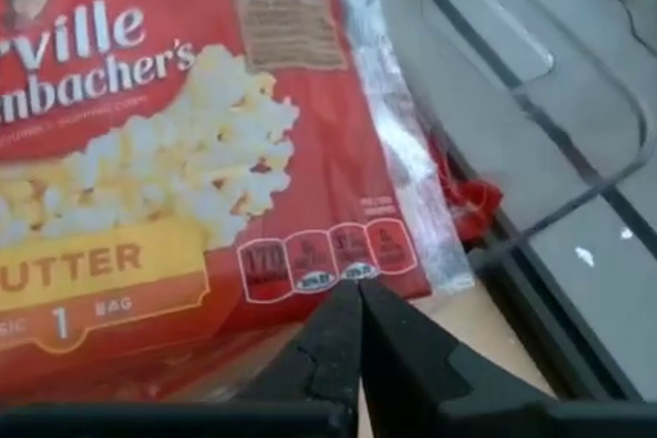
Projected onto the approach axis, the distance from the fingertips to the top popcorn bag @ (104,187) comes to 0.008 meters.
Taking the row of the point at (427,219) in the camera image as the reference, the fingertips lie below it.
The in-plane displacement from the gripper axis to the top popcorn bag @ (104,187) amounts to 0.055 meters left and 0.023 meters up.
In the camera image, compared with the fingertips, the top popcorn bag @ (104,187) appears higher.
